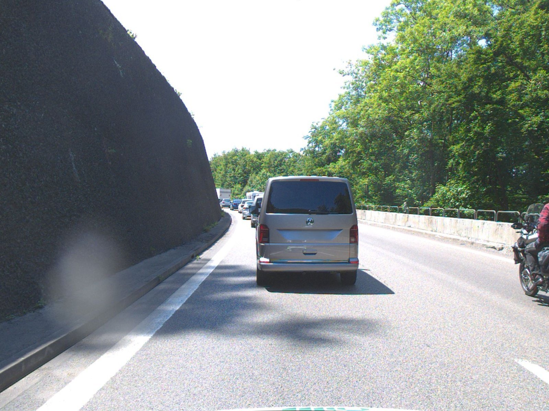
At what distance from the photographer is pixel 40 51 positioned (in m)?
9.74

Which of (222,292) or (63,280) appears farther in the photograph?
(222,292)

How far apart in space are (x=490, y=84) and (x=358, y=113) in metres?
22.4

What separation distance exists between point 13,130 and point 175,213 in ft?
34.3

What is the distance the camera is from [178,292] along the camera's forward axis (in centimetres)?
950

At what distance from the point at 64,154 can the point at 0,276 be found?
11.4ft

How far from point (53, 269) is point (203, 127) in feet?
123

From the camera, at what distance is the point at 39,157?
27.7 ft

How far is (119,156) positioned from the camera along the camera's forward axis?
13.0 metres

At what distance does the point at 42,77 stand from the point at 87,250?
2888 mm

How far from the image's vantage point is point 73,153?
9.95 metres

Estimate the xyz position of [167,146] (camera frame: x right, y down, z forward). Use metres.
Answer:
(-3.88, -2.07, 20.41)

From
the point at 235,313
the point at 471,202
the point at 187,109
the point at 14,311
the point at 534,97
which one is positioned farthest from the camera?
the point at 471,202

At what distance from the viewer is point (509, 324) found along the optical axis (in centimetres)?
704

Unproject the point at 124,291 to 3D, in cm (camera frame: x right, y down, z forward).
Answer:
(-238, 131, 890)

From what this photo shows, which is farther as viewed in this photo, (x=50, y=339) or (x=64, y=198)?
(x=64, y=198)

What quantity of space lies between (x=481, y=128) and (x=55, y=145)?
26347mm

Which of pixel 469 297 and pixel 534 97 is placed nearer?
pixel 469 297

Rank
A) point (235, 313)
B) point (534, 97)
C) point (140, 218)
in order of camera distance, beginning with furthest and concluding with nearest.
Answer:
point (534, 97) → point (140, 218) → point (235, 313)

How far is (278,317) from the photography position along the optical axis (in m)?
7.54

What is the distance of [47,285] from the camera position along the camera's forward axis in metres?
7.60

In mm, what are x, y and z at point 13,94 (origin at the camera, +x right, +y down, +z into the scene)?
(-3835, -1559, 8293)

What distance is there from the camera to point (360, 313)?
771cm
